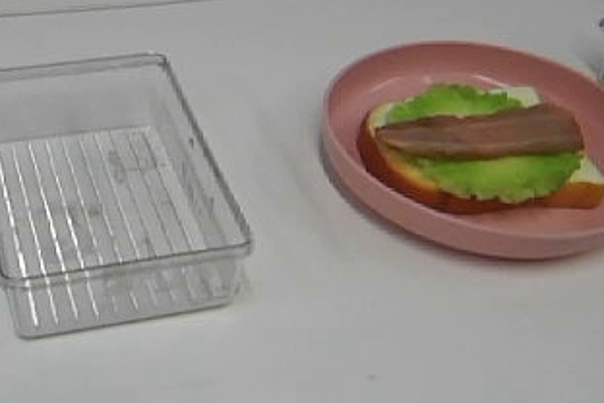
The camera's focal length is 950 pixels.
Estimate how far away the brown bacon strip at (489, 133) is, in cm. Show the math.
True span ≈ 12.4 cm
Edges: (385, 143), (577, 126)
Span in pixels = √((577 - 385)² + (143 - 126)²) = 193 px
Distance = focal length · true span / span in pixels = 950 · 12.4 / 193 = 61.0 cm
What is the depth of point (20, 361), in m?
0.493
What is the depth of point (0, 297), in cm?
52.5
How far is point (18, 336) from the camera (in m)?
0.504
